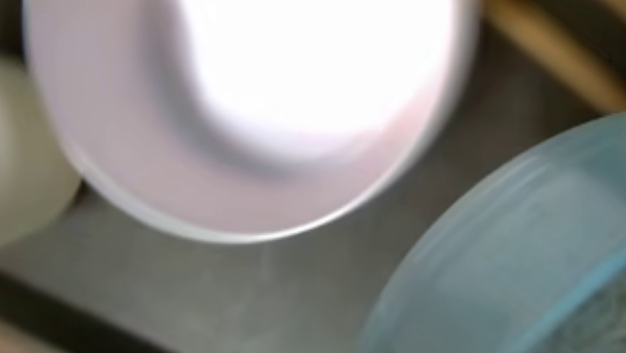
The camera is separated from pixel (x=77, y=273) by 24.2 centimeters.
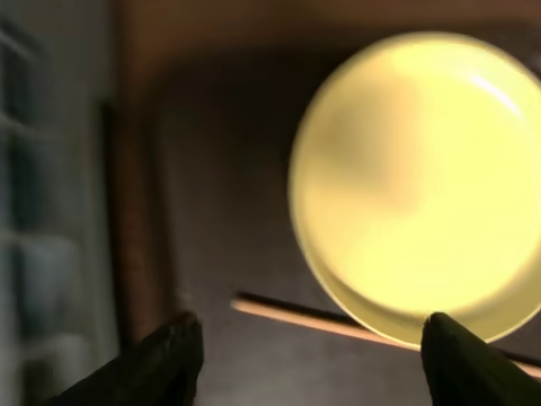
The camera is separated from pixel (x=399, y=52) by 22.2 centimeters.
